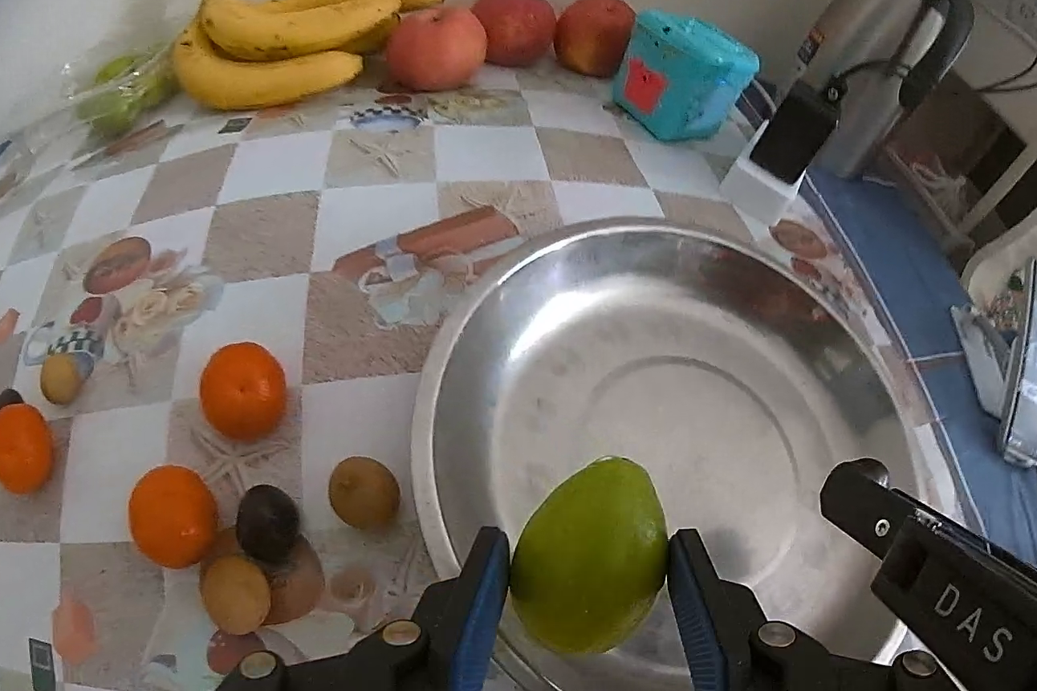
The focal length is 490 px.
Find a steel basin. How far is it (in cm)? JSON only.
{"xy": [735, 359], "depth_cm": 24.4}
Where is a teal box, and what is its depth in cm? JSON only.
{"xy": [683, 79], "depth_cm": 27.9}
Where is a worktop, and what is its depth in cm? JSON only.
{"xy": [486, 167], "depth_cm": 26.3}
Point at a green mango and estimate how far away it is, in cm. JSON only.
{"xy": [591, 556], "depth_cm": 10.7}
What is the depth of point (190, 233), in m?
0.19
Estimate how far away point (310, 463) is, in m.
0.17
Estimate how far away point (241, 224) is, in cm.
20.4
